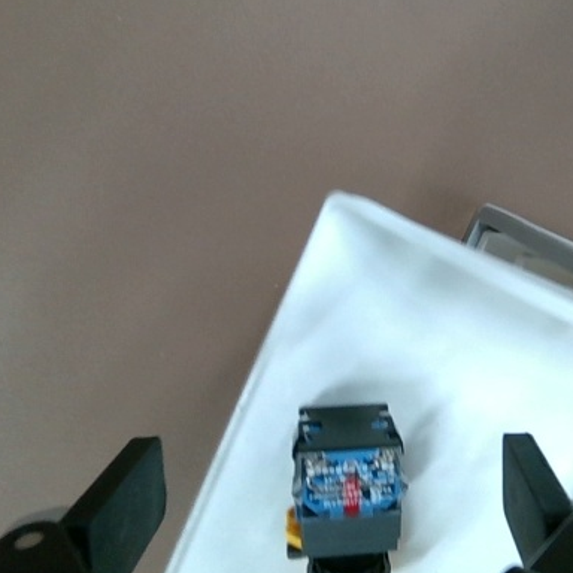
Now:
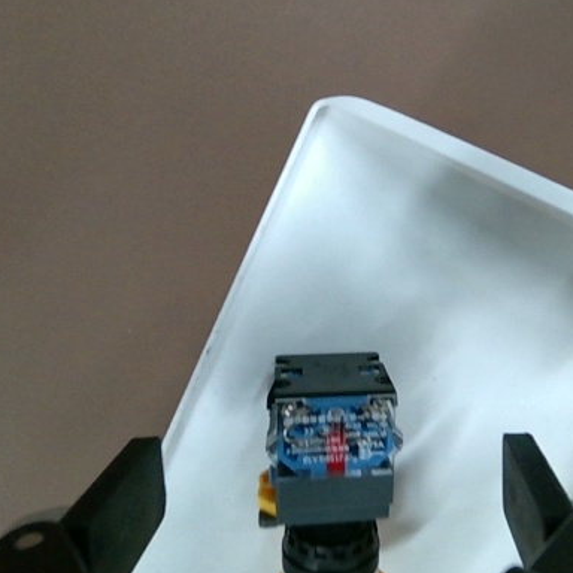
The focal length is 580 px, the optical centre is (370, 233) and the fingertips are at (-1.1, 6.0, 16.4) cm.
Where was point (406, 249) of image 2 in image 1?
[406, 317]
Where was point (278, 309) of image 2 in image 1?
[297, 367]
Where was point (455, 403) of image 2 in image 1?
[453, 442]
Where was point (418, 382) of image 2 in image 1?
[423, 427]
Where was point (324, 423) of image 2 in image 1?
[341, 473]
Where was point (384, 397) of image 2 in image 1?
[391, 450]
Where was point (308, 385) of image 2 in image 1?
[326, 440]
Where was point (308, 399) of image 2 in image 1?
[326, 453]
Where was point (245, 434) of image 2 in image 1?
[273, 474]
